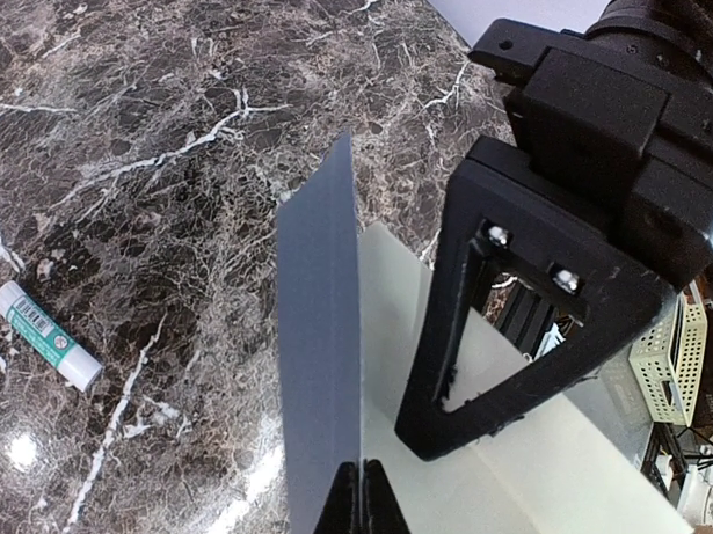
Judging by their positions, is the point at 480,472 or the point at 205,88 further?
the point at 205,88

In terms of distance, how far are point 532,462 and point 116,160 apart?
12.63 inches

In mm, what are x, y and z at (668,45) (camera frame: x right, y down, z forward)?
(83, -59, 72)

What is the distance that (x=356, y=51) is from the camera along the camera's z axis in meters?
0.412

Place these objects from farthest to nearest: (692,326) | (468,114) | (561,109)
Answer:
(692,326)
(468,114)
(561,109)

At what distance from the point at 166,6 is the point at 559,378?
17.20 inches

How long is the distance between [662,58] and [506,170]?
56 millimetres

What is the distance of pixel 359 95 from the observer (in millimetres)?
398

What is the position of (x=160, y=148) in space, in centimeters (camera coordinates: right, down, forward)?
(-15.7, -9.5, 28.4)

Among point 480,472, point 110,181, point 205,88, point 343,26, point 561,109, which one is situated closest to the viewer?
point 561,109

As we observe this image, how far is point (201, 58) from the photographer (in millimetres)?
317

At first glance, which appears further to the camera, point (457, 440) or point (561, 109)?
point (457, 440)

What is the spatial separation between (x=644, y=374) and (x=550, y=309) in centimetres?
29.2

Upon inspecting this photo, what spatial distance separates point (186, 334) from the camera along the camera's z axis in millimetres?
266

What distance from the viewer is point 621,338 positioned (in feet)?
0.240

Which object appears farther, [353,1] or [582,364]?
[353,1]

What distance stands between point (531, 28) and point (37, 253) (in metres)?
0.309

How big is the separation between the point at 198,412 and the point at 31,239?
0.178 meters

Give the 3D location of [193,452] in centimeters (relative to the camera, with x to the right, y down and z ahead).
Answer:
(-11.7, 13.3, 24.7)

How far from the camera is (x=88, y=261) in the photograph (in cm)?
24.1

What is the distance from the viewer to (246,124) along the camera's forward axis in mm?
326

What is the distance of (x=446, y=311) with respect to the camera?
105mm

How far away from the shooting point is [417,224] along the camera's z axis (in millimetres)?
393
